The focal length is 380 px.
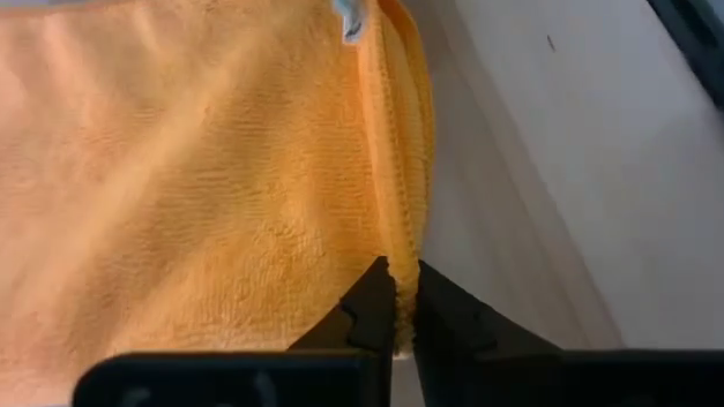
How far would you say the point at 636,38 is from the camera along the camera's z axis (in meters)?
0.136

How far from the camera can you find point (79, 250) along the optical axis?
112 millimetres

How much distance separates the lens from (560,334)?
105 millimetres

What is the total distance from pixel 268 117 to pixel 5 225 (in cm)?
8.9

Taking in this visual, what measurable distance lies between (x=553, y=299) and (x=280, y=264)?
0.264 feet

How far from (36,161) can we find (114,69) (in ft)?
0.135

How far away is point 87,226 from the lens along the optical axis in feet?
0.377

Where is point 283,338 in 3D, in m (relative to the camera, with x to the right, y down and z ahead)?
(-0.021, 0.037, 0.101)

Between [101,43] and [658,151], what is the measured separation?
20.0 cm

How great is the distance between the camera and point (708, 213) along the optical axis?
0.374 ft

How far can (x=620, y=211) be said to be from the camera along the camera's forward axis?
115 millimetres

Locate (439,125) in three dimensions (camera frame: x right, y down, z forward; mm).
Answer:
(26, -27, 128)

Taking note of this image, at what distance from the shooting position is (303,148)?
0.123 meters

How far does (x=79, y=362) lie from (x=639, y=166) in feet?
0.583

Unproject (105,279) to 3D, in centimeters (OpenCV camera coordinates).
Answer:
(-7.5, 2.2, 10.8)

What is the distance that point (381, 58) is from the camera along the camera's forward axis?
12.0cm

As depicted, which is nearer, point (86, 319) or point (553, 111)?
point (86, 319)

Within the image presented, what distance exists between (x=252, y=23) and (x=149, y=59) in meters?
0.040

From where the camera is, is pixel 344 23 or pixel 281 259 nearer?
pixel 281 259

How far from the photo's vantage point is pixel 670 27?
0.448 ft

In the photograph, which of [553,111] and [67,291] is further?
[553,111]
